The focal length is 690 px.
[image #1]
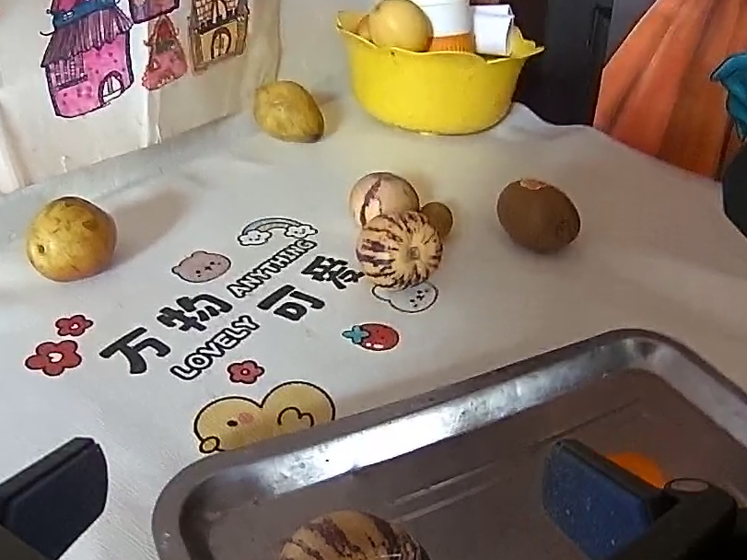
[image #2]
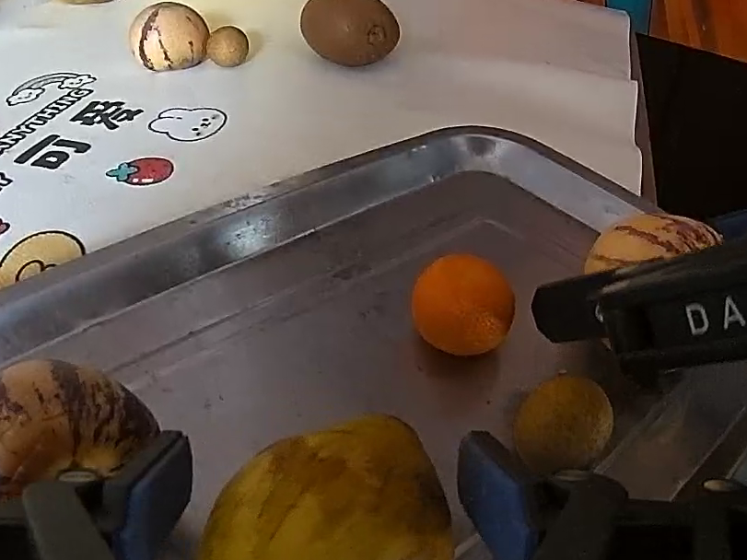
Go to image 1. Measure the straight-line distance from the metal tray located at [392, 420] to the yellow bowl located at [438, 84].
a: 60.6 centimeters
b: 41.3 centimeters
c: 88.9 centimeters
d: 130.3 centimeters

b: 41.3 centimeters

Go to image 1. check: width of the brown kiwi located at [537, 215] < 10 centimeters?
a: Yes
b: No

a: Yes

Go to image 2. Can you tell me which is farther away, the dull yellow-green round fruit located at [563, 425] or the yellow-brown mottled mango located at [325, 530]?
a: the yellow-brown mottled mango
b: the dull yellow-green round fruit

b: the dull yellow-green round fruit

